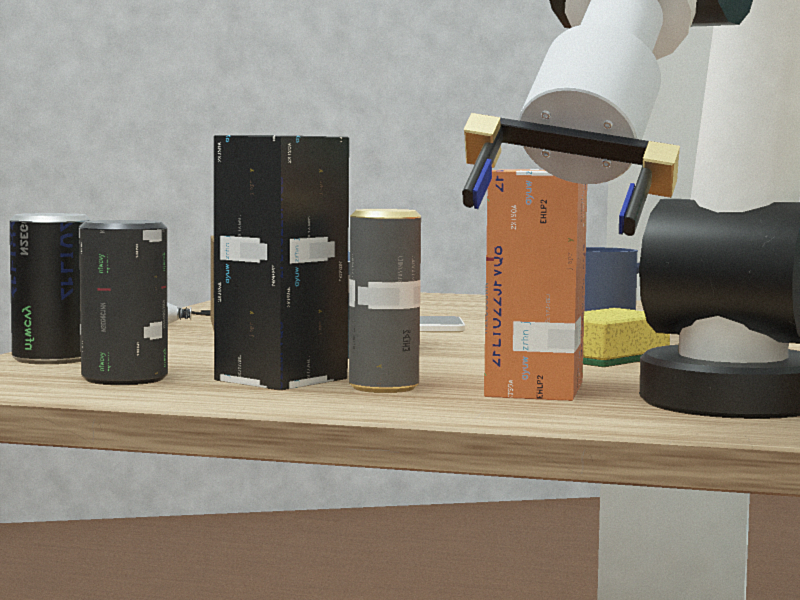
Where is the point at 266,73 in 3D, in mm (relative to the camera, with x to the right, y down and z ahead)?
(-352, -598, 3808)

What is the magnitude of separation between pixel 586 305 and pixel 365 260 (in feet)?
1.14

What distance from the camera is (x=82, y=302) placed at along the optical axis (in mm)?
1093

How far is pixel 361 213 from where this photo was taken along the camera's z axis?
105.8 centimetres

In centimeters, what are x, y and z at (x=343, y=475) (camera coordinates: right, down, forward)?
(-15.5, 48.2, 396.7)

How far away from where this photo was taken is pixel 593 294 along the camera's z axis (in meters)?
1.33

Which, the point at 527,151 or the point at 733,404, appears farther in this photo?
the point at 733,404

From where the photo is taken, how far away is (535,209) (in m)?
1.03

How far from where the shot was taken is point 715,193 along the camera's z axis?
3.314 ft

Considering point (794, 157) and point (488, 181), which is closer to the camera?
point (488, 181)

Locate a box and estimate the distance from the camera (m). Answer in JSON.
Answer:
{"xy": [534, 286], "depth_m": 1.038}

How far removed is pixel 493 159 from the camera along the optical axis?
30.76 inches

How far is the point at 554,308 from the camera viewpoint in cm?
103.6

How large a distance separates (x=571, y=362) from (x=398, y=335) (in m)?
0.13

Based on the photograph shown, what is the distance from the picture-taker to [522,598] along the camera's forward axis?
318.9 cm

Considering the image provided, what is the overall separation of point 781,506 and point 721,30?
321.6 cm

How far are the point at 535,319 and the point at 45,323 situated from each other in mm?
412

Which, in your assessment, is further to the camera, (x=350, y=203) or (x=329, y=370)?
(x=350, y=203)
